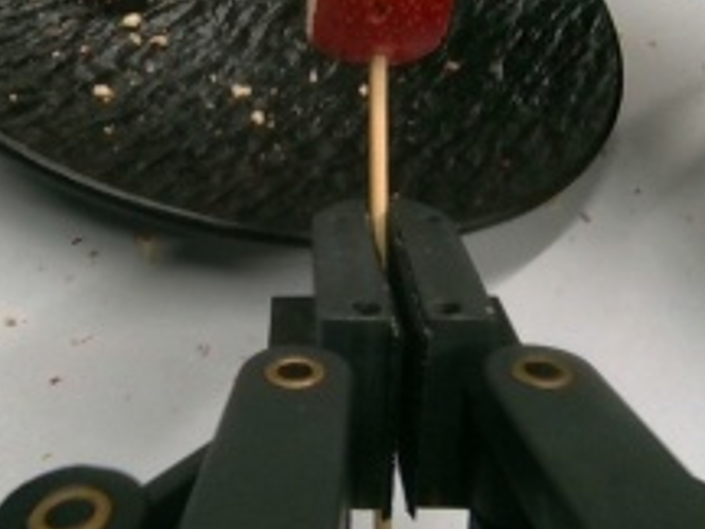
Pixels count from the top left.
which nearer the surface at (288, 112) or the black round plate at (17, 106): the black round plate at (17, 106)
nearest to cam (the surface at (380, 383)|the surface at (24, 315)): the surface at (380, 383)
estimated 3D distance, the black round plate at (17, 106) to the surface at (487, 275): 111 mm
depth of the surface at (592, 191): 203 mm
the surface at (487, 275) observed depth: 173 mm
the surface at (305, 181) depth (from camera): 151 mm
the surface at (357, 367) depth value: 79 mm
